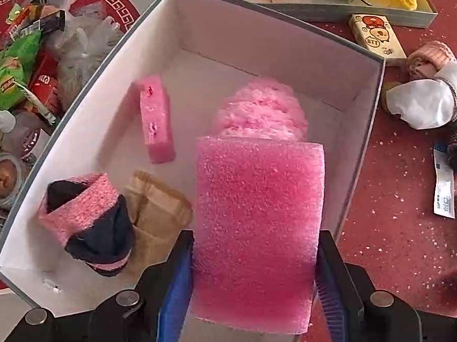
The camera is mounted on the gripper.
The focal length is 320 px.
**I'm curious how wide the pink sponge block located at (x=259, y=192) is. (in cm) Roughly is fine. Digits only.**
4

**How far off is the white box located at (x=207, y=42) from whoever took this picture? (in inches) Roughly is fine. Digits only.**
13

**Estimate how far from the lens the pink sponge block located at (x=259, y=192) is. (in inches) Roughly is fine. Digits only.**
4

